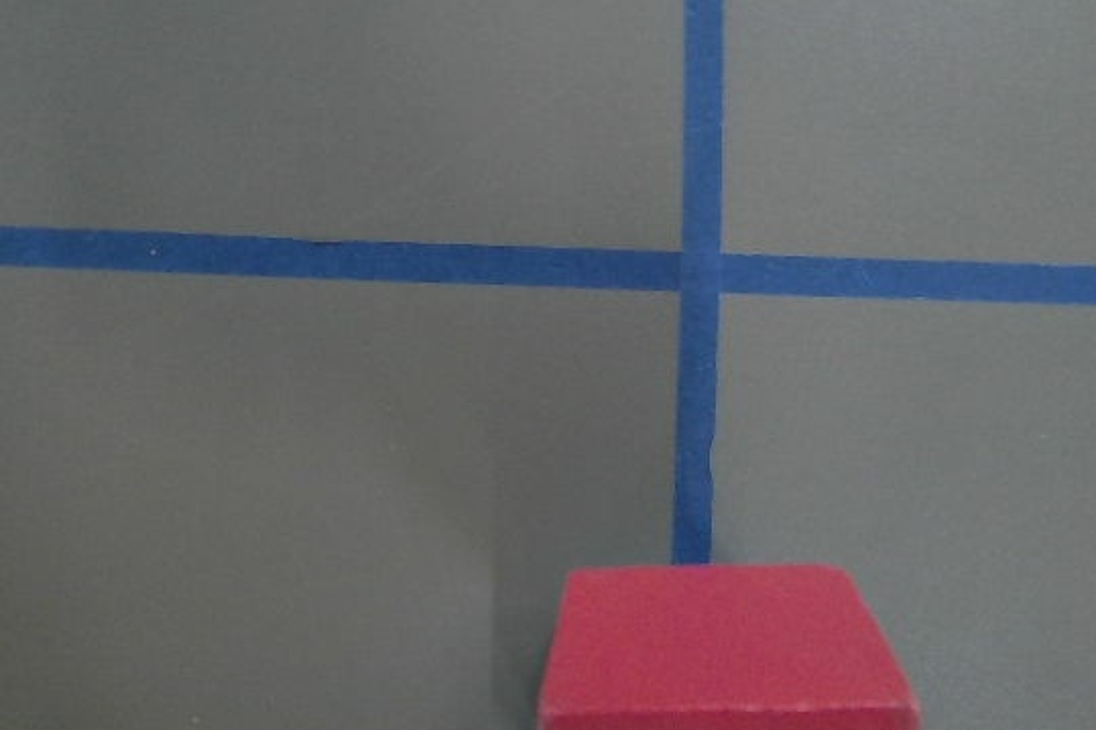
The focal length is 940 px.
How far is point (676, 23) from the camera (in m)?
0.239
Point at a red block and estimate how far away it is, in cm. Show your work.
Location: (688, 670)
Edges: (548, 671), (901, 671)
Apparent size = 901 - 548 = 353 px
True size ≈ 5.5 cm
Depth = focal length * true size / apparent size = 940 * 5.5 / 353 = 14.6 cm
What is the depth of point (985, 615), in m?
0.240
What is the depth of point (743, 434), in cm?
23.9
